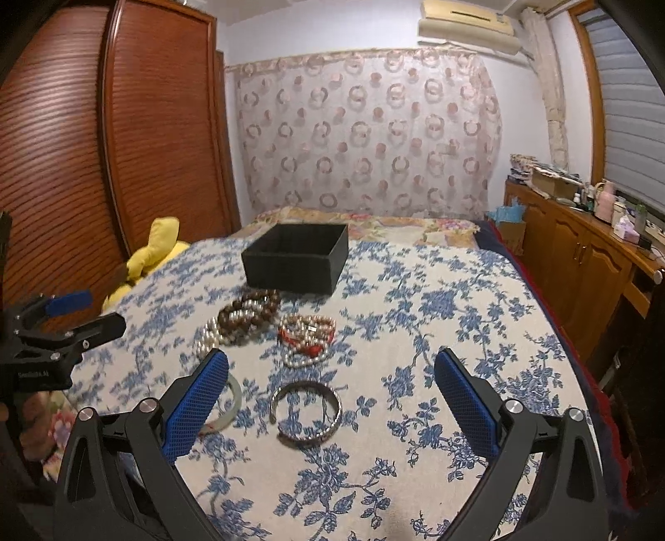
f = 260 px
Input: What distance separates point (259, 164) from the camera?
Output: roughly 2.144 meters
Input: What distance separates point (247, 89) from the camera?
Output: roughly 1.775 meters
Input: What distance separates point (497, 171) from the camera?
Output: roughly 1.733 meters
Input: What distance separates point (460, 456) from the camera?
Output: roughly 0.140 meters
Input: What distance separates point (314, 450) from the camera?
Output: roughly 0.162 meters
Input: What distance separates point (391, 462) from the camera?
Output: roughly 0.147 meters
